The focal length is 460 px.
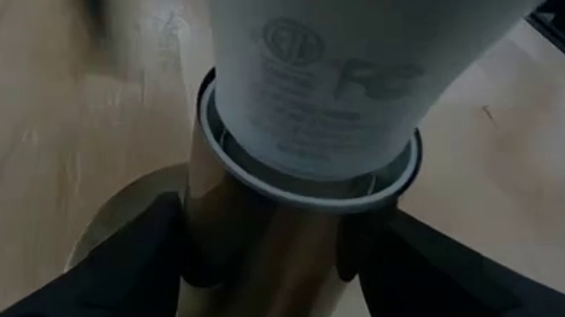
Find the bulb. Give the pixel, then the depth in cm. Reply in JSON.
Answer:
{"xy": [366, 7], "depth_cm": 4.6}

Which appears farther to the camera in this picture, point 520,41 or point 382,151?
point 520,41

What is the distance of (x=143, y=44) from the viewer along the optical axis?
20.7cm

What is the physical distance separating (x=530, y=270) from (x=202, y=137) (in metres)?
0.142

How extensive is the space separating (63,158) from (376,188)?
118mm

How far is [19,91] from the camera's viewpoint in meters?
0.165

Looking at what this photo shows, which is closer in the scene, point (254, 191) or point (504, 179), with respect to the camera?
point (254, 191)

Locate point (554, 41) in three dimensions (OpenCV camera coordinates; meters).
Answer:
(0.168, -0.073, 0.305)

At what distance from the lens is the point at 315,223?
2.88 inches

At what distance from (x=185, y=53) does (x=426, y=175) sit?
11.7cm

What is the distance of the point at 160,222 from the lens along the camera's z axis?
0.087 meters

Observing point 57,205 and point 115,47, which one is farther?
point 115,47

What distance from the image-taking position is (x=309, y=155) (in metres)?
0.066

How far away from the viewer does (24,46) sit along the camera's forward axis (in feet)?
0.604

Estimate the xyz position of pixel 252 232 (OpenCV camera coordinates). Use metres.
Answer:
(-0.005, 0.012, 0.076)

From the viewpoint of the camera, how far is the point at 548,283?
0.547 ft

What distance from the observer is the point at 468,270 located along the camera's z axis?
74mm

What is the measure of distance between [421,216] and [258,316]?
0.317ft
